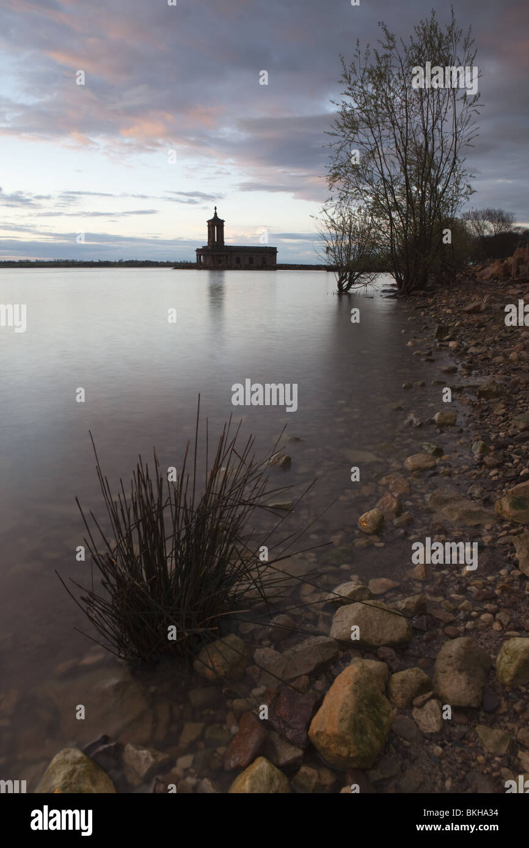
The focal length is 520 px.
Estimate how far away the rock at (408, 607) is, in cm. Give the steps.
Edge pixels: (394, 606), (426, 606)
Real span ≈ 17.7 cm
Span in pixels = 426 - 394 = 32 px
Depth = focal length * real span / span in pixels = 520 * 17.7 / 32 = 287.6 cm
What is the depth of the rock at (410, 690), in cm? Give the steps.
Edge pixels: (388, 688), (430, 688)
Real span ≈ 19.7 cm
Span in pixels = 430 - 388 = 42 px
Depth = focal length * real span / span in pixels = 520 * 19.7 / 42 = 243.9 cm
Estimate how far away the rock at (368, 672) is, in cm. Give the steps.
Edge pixels: (352, 661), (388, 679)
Real span ≈ 19.5 cm
Span in pixels = sqrt((388 - 352)^2 + (679 - 661)^2) = 40 px
Depth = focal length * real span / span in pixels = 520 * 19.5 / 40 = 253.5 cm
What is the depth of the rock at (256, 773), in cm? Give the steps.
Edge pixels: (228, 789), (291, 790)
Real span ≈ 24.0 cm
Span in pixels = sqrt((291 - 228)^2 + (790 - 789)^2) = 63 px
Depth = focal length * real span / span in pixels = 520 * 24.0 / 63 = 198.1 cm
